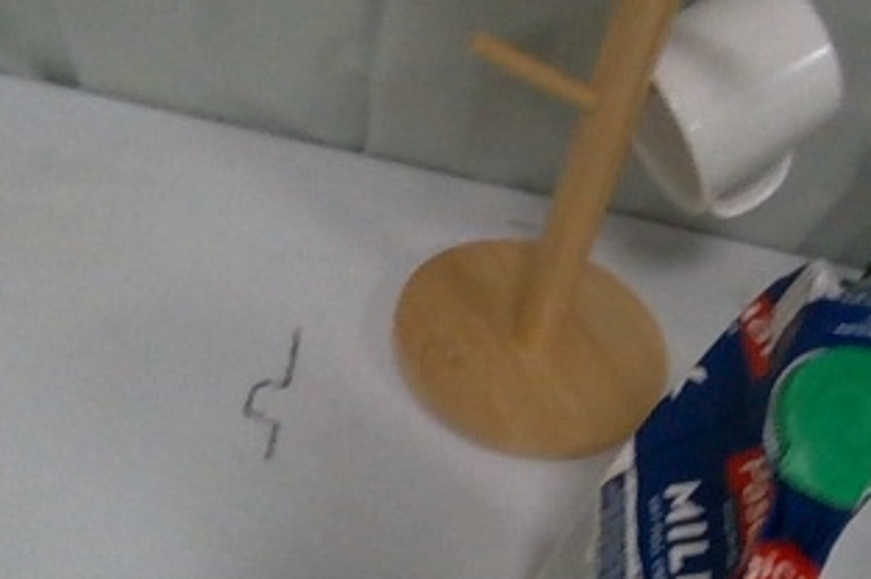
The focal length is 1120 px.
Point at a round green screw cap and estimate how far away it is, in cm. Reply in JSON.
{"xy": [847, 407], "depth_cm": 24.2}
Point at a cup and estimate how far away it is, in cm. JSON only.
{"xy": [747, 73], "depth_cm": 40.1}
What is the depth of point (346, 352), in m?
0.490
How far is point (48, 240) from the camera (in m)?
0.493
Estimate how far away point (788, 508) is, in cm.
25.1
